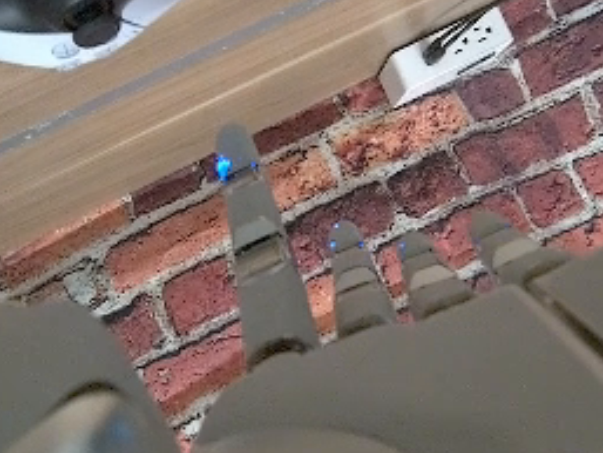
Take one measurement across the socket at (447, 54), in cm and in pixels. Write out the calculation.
Physical size ≈ 14.3 cm
Edges: (385, 86), (504, 26)
Size in the image = √((504 - 385)² + (86 - 26)²) = 133 px
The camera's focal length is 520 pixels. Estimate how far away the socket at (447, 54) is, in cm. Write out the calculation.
Depth = focal length · physical size / size in the image = 520 · 14.3 / 133 = 55.9 cm
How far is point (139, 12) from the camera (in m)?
0.208
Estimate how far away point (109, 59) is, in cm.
32.2
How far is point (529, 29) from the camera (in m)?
0.640
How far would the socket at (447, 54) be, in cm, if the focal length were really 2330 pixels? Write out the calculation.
Depth = focal length · physical size / size in the image = 2330 · 14.3 / 133 = 250.5 cm
